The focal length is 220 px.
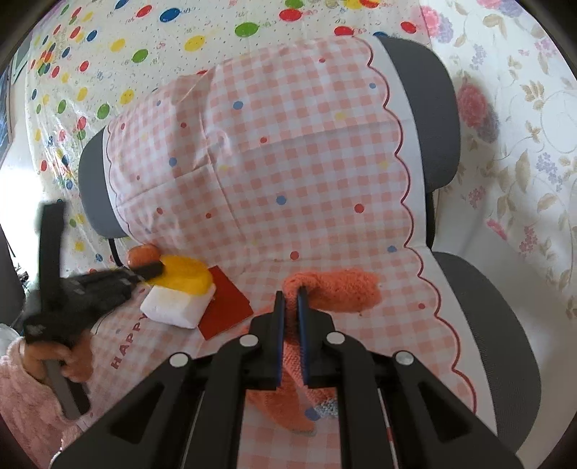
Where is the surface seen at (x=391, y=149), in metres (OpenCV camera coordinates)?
(0.144, -0.131, 0.267)

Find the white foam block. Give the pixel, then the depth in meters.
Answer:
[177, 307], 0.235 meters

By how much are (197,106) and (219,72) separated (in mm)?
68

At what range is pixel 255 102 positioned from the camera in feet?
0.896

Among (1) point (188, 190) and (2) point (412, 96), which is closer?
(2) point (412, 96)

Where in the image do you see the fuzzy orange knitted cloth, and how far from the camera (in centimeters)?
(339, 289), 12.7 centimeters

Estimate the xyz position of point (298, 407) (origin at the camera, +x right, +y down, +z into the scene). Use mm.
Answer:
(10, 146, 158)

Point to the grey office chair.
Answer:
(501, 325)

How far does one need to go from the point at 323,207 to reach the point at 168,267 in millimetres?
232

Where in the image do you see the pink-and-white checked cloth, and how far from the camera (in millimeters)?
(289,162), 301 millimeters

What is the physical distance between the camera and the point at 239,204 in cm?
34.3

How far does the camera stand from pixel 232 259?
39.7 centimetres

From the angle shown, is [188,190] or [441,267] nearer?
[441,267]

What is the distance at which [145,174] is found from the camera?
1.072 ft

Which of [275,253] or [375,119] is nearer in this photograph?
[375,119]

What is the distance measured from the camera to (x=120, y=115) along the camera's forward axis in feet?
1.041

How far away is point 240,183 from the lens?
32.3cm

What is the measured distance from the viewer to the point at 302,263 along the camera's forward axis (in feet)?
1.134

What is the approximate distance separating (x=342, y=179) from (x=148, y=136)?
33.7 centimetres

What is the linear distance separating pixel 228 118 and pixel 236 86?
0.056 meters

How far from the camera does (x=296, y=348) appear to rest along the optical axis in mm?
110
